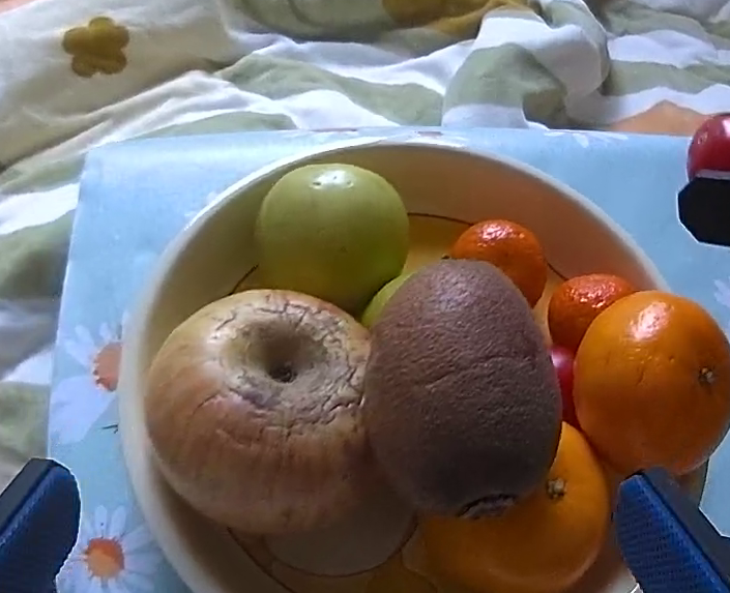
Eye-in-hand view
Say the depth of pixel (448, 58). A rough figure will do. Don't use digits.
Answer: Six hundred millimetres
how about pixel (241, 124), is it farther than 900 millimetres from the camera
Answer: No
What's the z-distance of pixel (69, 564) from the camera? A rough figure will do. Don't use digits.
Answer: One hundred eighty-five millimetres
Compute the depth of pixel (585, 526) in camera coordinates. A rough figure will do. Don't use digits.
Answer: One hundred sixty-four millimetres
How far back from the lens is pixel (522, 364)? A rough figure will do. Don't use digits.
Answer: One hundred forty-seven millimetres
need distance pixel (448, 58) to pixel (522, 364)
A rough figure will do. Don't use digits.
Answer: Five hundred twenty-one millimetres
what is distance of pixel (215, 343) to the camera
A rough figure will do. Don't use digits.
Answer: One hundred sixty-five millimetres
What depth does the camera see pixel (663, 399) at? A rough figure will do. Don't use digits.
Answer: One hundred sixty-five millimetres
